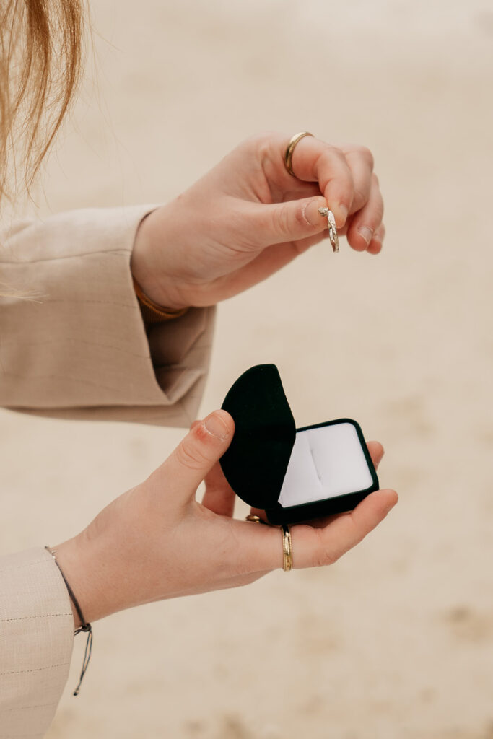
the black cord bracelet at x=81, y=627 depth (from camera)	444 mm
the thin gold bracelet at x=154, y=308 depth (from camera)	549 mm
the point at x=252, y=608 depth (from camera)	666 mm
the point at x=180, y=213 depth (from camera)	521 mm
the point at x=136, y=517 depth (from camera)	432 mm
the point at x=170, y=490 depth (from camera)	426 mm
